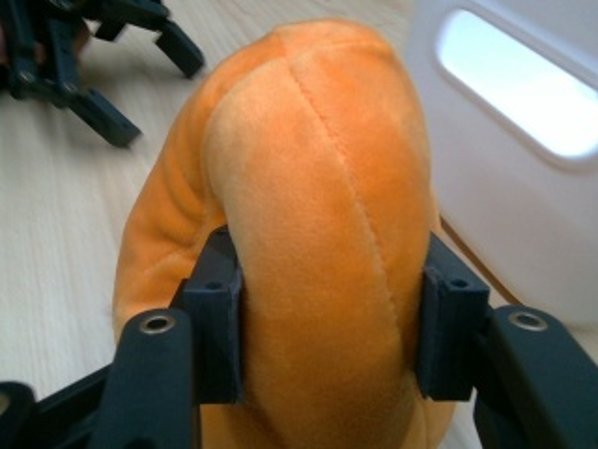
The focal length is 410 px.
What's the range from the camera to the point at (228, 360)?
73 millimeters
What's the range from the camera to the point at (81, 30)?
259 millimeters
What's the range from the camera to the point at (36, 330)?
190 millimeters
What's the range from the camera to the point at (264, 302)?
75 millimeters
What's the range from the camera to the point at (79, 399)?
62 millimeters
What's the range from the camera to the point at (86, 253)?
220 millimeters
